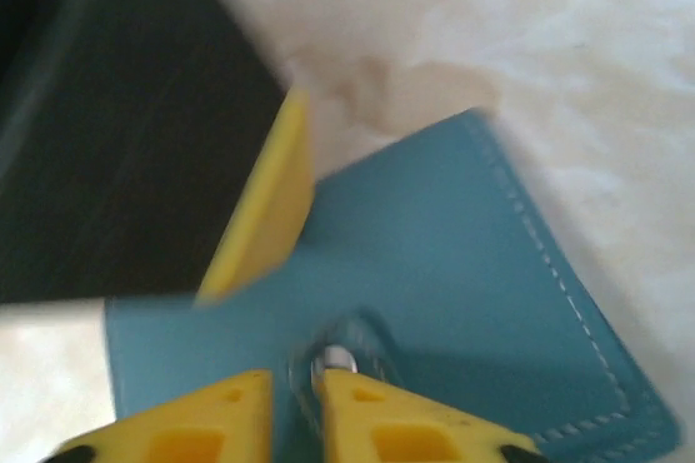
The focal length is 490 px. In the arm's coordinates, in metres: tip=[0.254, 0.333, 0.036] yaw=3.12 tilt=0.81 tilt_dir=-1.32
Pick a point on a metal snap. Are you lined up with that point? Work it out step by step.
Metal snap: at (333, 359)
Where the gripper would land if lowered straight down: (319, 390)
Offset right in the image: about 0.003 m
Offset up in the image: about 0.007 m
Image right, in the arm's axes = (cos(yaw), sin(yaw)) = (cos(3.12), sin(3.12)) = (-1.000, 0.022)
Image up, in the arm's axes = (-sin(yaw), cos(yaw)) = (-0.022, -1.000)
Move = offset right * image right + offset up * image up = 0.003 * (-1.000, 0.022) + 0.007 * (-0.022, -1.000) = (-0.003, -0.007) m
Target = tip + move = (0.254, 0.333) + (-0.003, -0.007) = (0.251, 0.326) m
Length of the move = sqrt((-0.003)^2 + (-0.007)^2) = 0.008 m
Lined up (within 0.02 m)? 0.008 < 0.02, so yes
